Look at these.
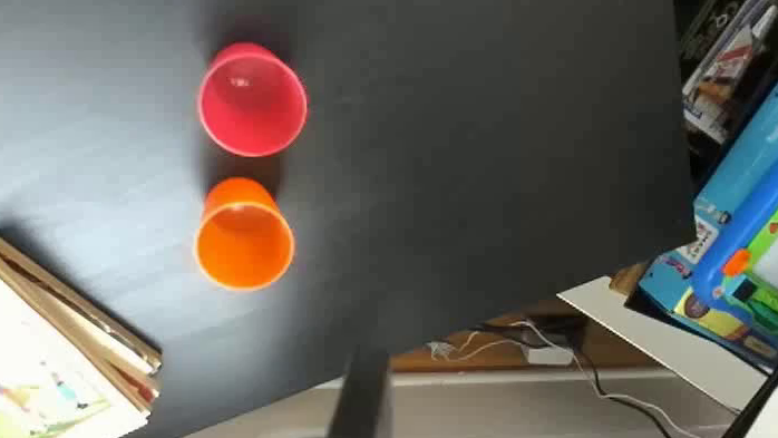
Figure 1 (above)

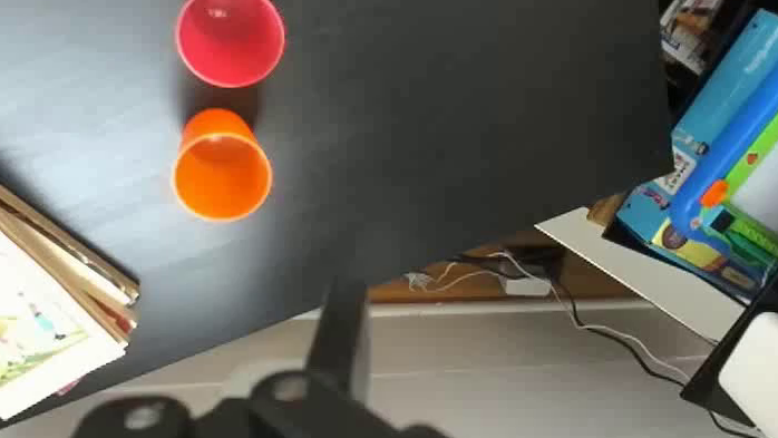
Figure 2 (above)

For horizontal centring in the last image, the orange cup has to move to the right.
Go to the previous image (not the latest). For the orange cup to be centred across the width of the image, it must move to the right.
